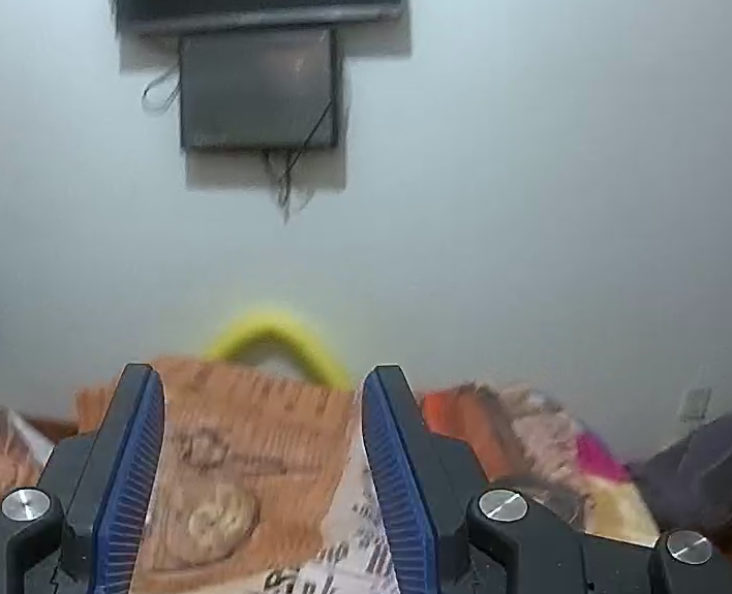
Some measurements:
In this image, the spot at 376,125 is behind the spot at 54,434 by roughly 0.44 m.
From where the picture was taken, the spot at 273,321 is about 1.64 m away.
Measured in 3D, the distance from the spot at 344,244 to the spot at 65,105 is 0.85 m.
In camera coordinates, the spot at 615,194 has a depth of 1.53 m.
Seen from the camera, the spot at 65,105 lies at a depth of 1.54 m.
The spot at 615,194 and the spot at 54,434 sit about 1.39 m from each other.
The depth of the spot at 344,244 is 1.60 m.
